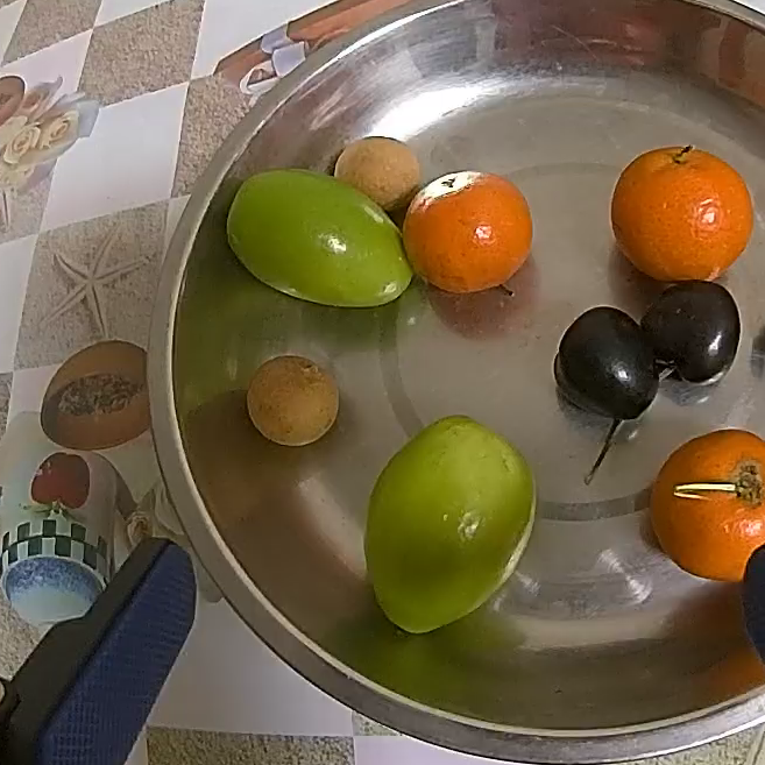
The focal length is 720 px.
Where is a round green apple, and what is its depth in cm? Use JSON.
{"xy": [457, 502], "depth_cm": 16.2}
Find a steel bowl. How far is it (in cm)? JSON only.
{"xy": [599, 654], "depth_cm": 16.9}
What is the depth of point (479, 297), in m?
0.216
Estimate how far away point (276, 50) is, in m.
0.271
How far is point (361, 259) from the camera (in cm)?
20.0
